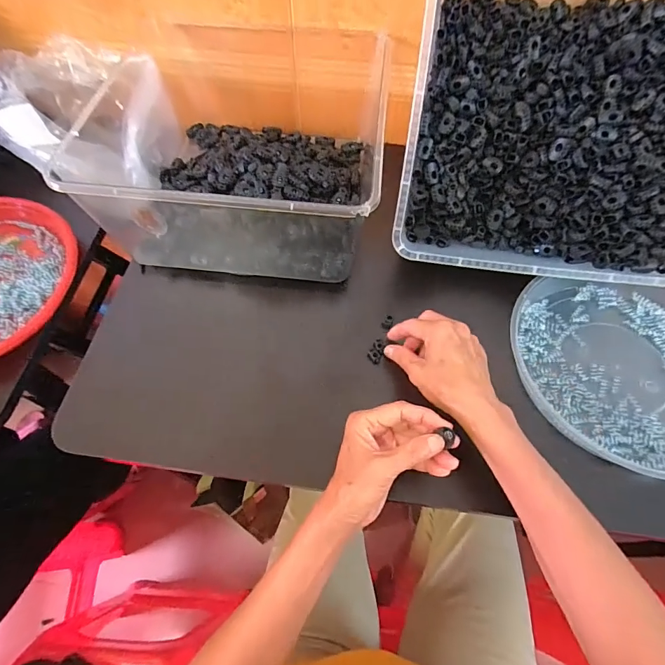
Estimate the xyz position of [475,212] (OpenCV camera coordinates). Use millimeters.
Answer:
(158, -132, 443)

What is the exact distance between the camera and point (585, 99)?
41.1cm

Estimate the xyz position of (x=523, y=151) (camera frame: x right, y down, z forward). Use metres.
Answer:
(0.205, -0.195, 0.432)

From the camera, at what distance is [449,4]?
420 millimetres

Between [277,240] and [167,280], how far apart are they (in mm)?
182

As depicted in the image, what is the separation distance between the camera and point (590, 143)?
1.352ft

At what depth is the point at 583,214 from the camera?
16.38 inches

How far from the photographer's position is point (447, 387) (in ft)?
1.125

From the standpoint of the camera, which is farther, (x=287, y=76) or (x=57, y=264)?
(x=287, y=76)

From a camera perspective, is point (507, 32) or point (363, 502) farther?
point (507, 32)

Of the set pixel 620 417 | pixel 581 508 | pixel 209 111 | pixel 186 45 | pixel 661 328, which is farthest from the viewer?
pixel 209 111

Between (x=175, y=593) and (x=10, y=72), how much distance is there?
3.353 feet

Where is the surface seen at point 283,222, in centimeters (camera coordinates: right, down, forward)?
(-5.3, -11.8, 43.4)

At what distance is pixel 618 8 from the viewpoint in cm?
41.6

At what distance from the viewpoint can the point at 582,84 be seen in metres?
0.411

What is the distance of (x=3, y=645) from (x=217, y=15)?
1.235 m

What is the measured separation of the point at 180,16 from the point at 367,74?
0.796 feet

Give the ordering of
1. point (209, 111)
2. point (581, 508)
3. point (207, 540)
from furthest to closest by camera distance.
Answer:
point (207, 540) → point (209, 111) → point (581, 508)

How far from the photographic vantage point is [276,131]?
0.577 metres

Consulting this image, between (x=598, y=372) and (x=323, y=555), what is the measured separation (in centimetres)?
33.1

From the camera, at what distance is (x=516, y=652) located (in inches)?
18.09

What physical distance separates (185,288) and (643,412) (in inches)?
21.59
